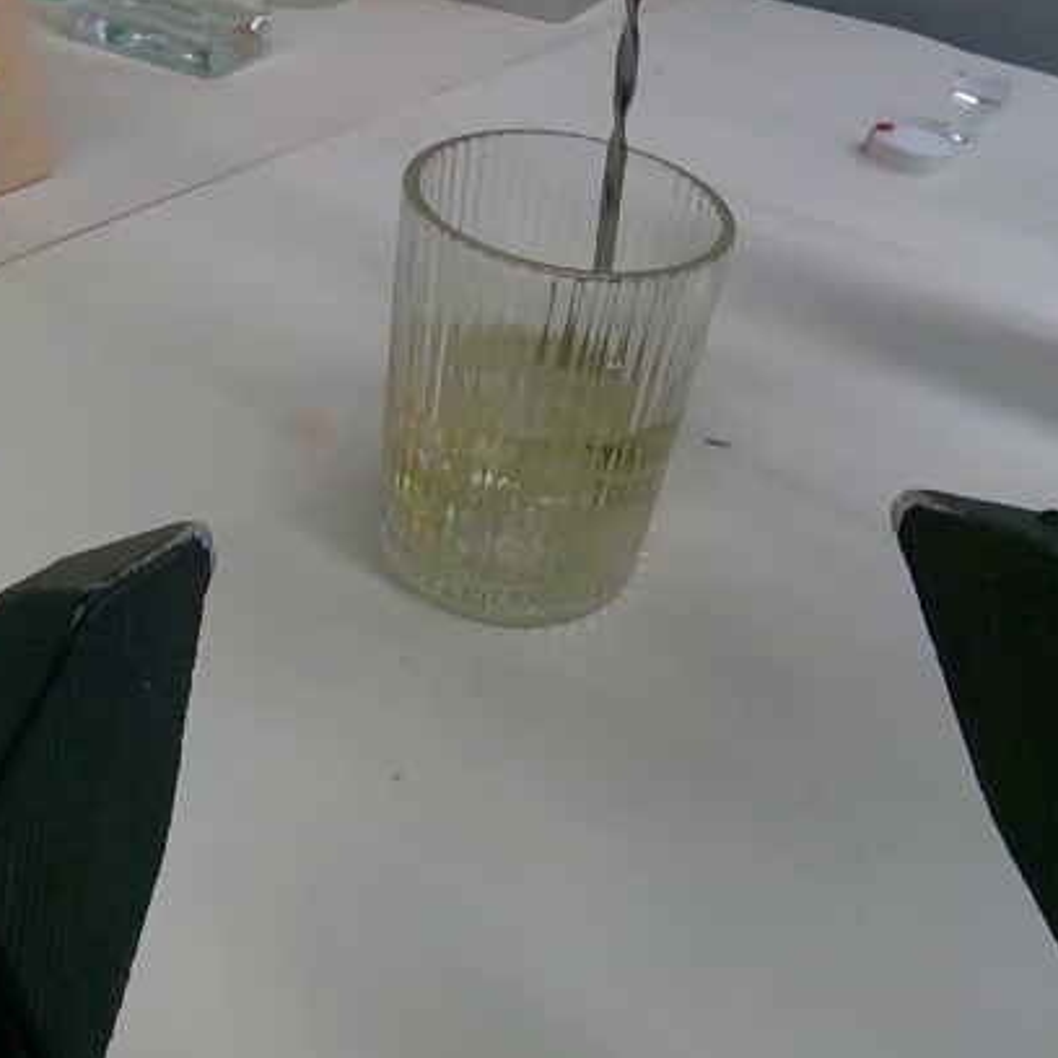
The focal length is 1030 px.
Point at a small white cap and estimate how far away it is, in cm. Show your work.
Pixel: (908, 149)
Endpoints: (872, 133), (944, 162)
Apparent span = √((944 − 872)² + (162 − 133)²) = 78 px
Real span ≈ 3.6 cm
Depth = focal length × real span / apparent span = 1030 × 3.6 / 78 = 47.5 cm
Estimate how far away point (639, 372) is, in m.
0.216
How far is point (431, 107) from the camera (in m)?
0.489
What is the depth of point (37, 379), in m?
0.300
